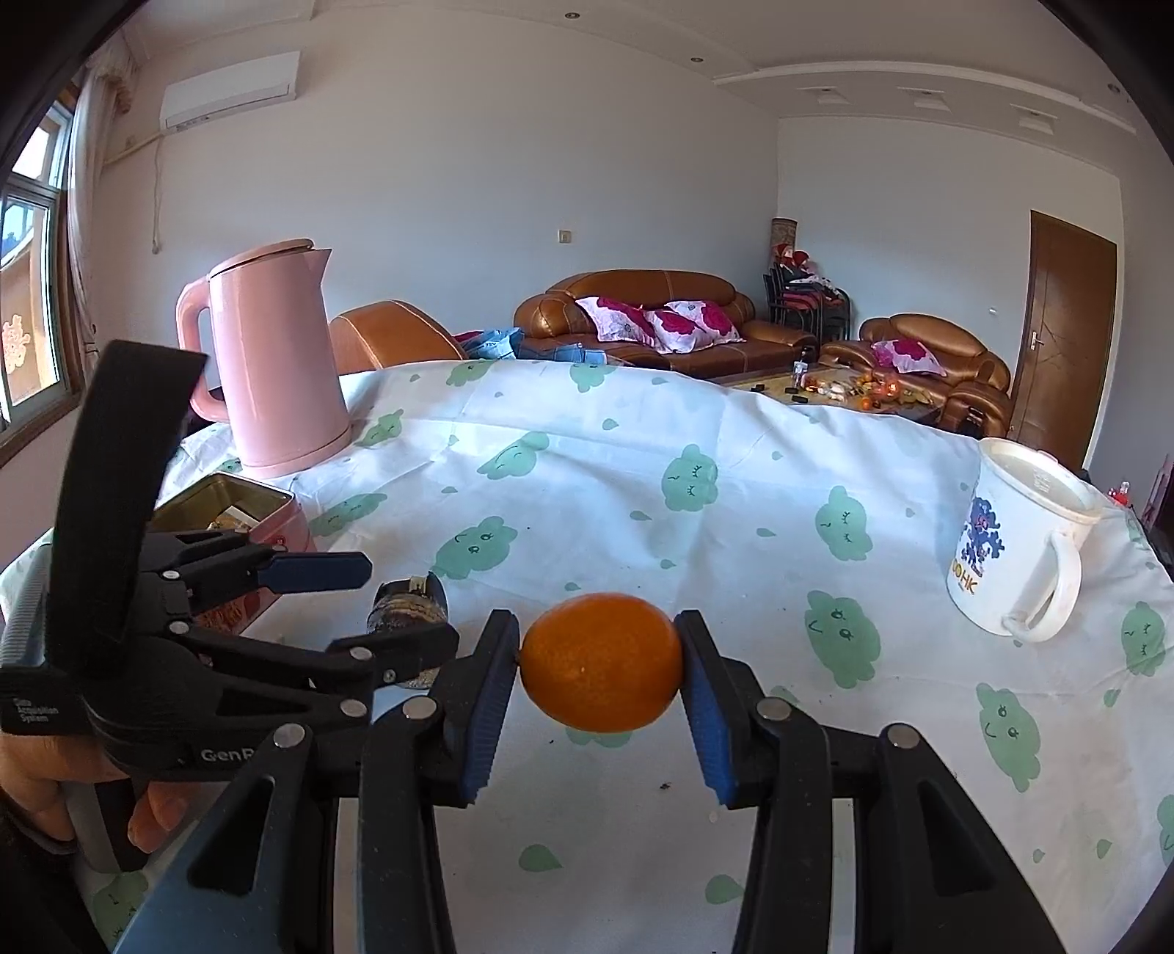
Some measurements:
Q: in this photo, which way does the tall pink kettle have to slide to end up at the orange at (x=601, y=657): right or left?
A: right
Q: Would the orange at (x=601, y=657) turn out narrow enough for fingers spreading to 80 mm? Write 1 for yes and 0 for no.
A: 1
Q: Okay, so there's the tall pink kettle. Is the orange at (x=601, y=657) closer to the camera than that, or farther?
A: closer
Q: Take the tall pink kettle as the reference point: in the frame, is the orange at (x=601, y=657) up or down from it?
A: down
